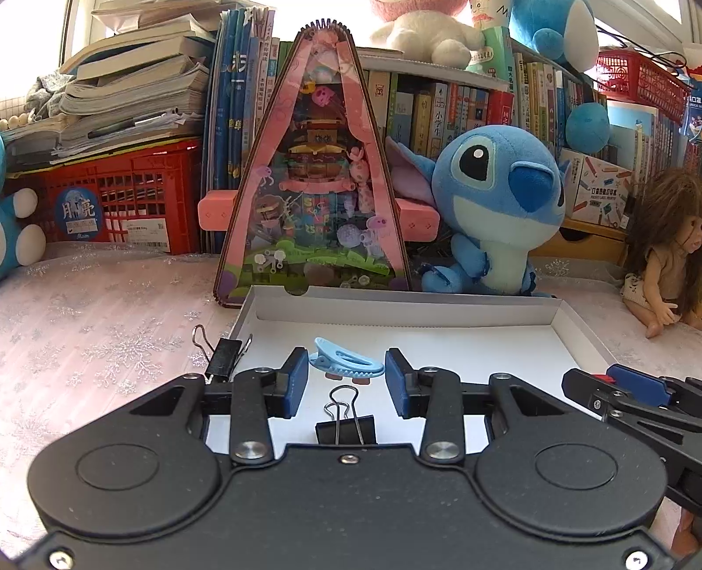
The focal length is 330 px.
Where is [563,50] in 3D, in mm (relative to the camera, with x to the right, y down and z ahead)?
(312, -330, 311)

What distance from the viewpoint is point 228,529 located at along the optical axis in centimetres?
3.8

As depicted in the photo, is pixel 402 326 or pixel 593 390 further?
pixel 402 326

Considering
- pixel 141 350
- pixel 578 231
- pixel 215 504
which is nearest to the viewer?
pixel 215 504

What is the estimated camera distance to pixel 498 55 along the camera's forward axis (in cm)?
32.8

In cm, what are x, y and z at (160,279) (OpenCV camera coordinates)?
(-20.0, 0.4, 30.7)

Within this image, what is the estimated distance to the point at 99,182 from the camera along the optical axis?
310 mm

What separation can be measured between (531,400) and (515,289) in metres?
0.242

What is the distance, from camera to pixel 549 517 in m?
0.036

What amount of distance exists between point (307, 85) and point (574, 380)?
0.268 m

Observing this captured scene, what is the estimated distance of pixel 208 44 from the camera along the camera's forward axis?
28.3cm

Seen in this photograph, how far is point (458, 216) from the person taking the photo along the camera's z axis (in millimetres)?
286

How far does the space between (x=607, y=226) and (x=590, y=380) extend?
393mm

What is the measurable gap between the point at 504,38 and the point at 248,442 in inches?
18.94

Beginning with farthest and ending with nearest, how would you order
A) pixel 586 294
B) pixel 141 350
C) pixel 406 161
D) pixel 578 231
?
1. pixel 578 231
2. pixel 586 294
3. pixel 406 161
4. pixel 141 350

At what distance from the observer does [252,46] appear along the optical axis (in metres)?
0.272

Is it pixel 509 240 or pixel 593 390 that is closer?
pixel 593 390

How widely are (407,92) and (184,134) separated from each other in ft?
0.874

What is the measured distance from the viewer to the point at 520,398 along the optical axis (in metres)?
0.084

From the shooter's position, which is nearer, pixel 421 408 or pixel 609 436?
pixel 609 436

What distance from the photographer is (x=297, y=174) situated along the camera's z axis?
0.257 m

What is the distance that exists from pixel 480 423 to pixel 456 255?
0.160 metres

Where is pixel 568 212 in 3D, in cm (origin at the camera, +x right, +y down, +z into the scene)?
(31.5, -9.2, 38.8)
